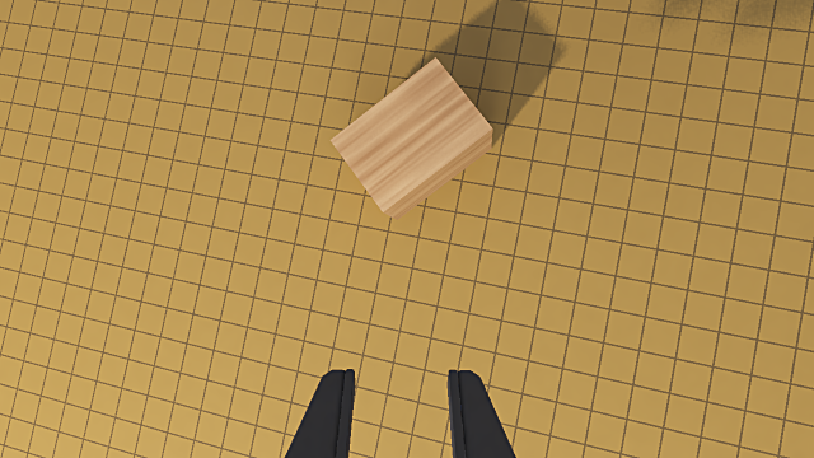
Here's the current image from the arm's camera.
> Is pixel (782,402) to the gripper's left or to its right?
Should be right.
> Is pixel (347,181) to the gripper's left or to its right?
Should be left.
